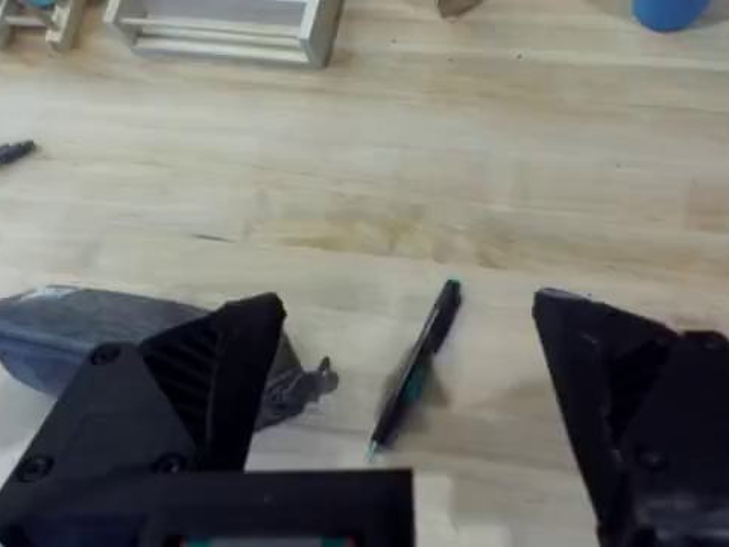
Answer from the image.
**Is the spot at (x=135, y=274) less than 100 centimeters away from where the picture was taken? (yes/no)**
yes

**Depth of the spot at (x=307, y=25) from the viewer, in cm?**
approx. 44.4 centimeters

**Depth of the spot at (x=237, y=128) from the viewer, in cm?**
approx. 47.9 centimeters

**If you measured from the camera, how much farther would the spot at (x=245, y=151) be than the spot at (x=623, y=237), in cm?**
approx. 7.7 centimeters

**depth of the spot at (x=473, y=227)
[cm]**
approx. 41.9 centimeters

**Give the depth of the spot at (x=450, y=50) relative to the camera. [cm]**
approx. 46.2 centimeters

